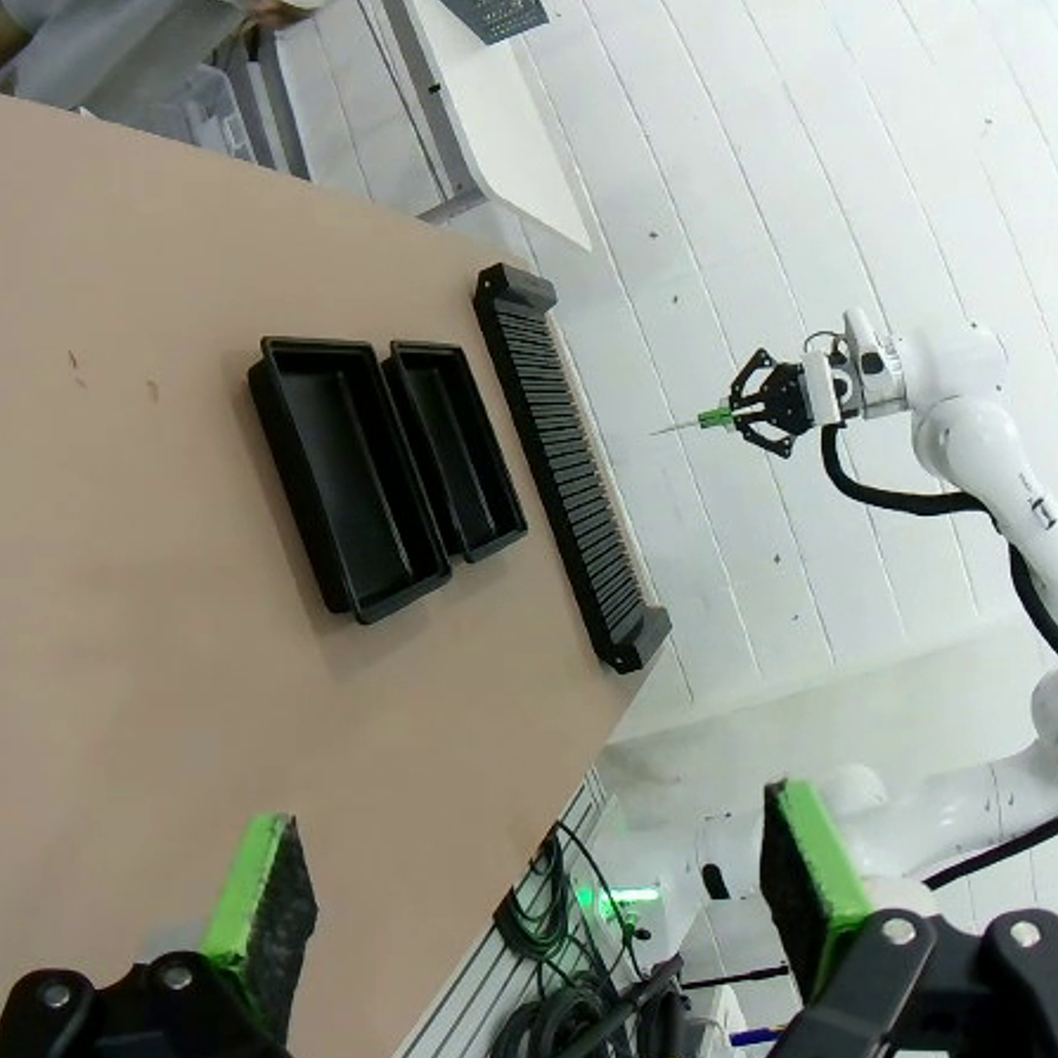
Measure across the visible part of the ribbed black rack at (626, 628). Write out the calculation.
Real span ≈ 47.1 cm
Opposite edges: (501, 265), (642, 665)
Apparent span = sqrt((642 - 501)^2 + (665 - 265)^2) = 424 px
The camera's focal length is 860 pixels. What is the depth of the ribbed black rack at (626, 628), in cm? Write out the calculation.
Depth = focal length * real span / apparent span = 860 * 47.1 / 424 = 95.5 cm
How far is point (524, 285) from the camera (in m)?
0.957
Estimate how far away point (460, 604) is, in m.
0.691
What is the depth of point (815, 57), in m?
1.796
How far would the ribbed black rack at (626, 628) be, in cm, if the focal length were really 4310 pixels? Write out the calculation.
Depth = focal length * real span / apparent span = 4310 * 47.1 / 424 = 478.8 cm
